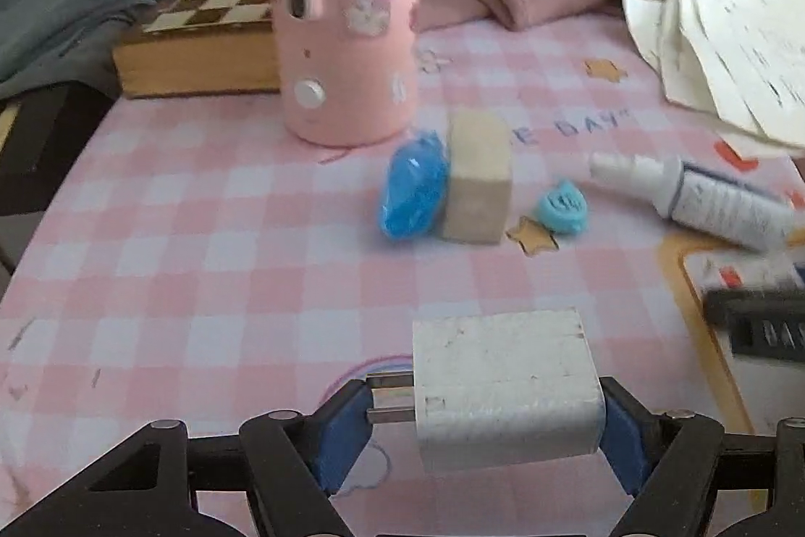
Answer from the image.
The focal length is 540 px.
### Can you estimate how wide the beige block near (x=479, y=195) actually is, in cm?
~2.8 cm

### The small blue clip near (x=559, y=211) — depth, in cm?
~26.6 cm

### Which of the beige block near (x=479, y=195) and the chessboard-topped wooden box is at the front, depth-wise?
the beige block

